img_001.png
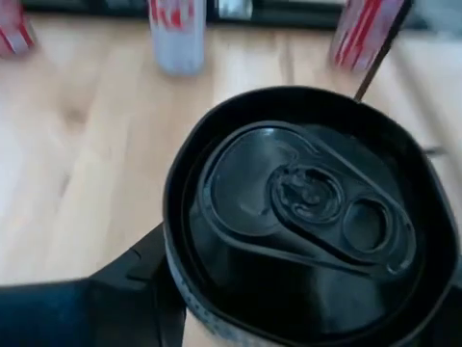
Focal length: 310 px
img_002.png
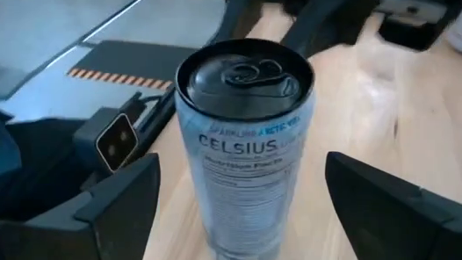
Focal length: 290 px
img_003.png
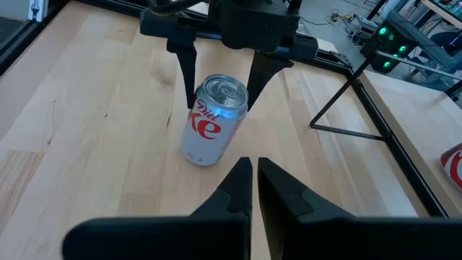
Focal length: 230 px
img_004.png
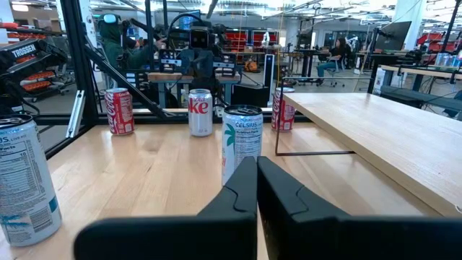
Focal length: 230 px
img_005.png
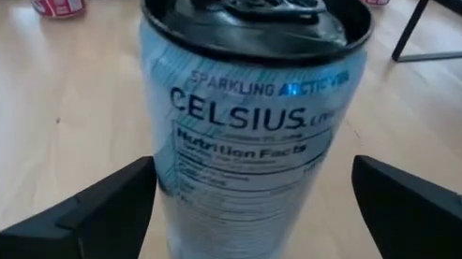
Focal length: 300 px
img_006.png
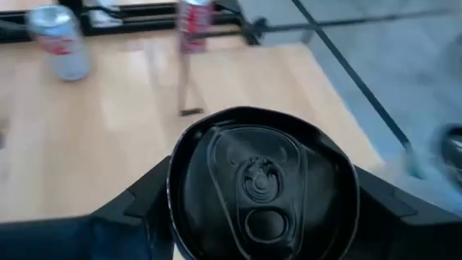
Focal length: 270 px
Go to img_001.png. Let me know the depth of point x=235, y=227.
0.066 meters

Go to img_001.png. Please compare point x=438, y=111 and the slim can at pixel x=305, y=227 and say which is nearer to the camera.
the slim can at pixel x=305, y=227

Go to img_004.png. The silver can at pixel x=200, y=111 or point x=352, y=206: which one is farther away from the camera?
the silver can at pixel x=200, y=111

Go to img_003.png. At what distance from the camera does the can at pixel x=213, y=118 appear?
0.261 meters

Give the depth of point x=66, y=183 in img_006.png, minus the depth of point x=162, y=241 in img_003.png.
0.354 meters

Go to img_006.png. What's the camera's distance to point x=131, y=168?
0.422 meters

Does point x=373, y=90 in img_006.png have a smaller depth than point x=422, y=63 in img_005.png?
no

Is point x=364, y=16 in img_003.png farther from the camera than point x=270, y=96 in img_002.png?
yes

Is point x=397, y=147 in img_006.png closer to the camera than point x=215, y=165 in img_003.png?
no

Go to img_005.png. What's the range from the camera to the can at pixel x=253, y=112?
0.066 meters

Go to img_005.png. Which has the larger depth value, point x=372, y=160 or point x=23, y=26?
point x=23, y=26

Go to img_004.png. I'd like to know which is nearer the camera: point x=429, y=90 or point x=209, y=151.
point x=209, y=151

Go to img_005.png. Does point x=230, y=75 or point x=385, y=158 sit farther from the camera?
point x=385, y=158

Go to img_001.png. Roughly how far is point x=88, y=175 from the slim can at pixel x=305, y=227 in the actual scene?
0.301 meters

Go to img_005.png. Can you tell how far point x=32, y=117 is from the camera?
0.258 meters

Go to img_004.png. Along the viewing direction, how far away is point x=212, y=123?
0.649 meters

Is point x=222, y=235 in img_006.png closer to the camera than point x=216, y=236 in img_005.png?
yes

